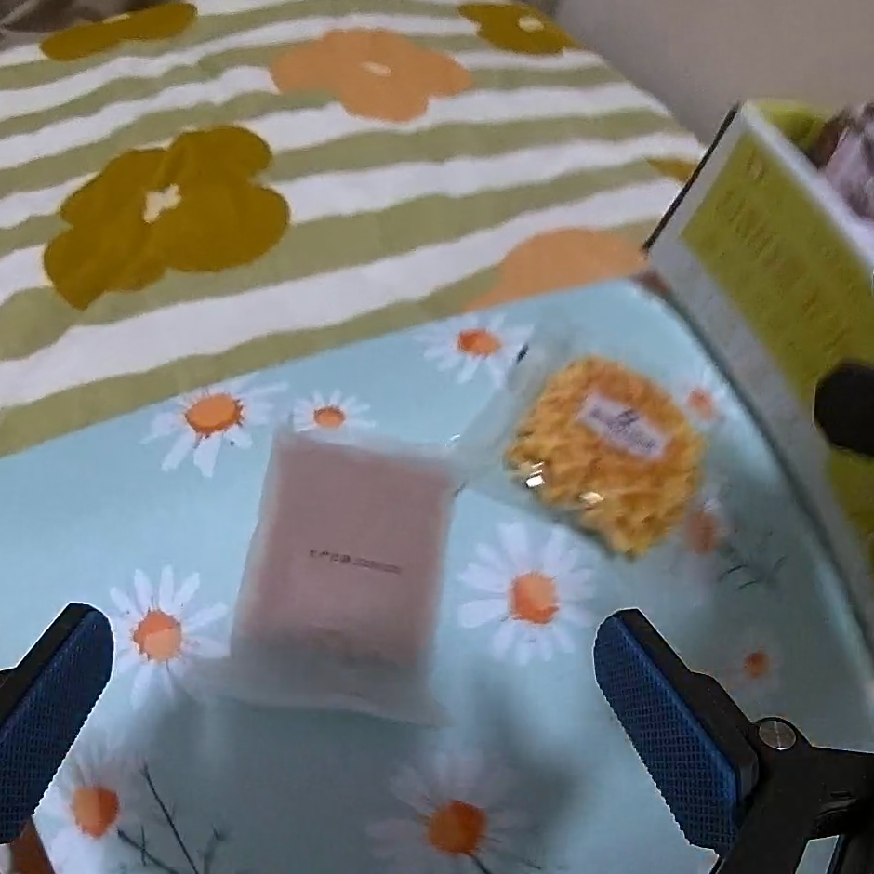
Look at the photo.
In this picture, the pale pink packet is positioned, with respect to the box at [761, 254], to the left.
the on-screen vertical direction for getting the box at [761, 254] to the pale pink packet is down
